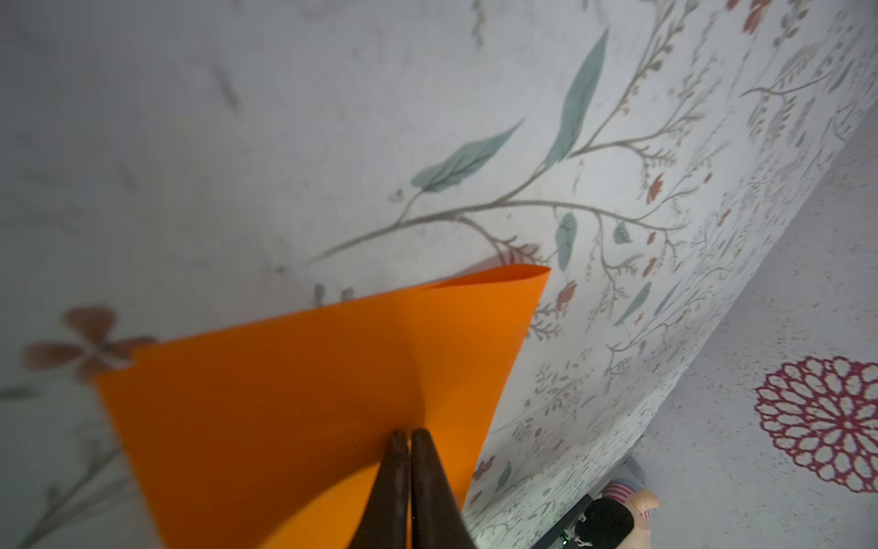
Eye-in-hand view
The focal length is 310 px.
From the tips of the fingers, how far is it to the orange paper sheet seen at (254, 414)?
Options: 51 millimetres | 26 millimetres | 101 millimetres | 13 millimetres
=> 51 millimetres
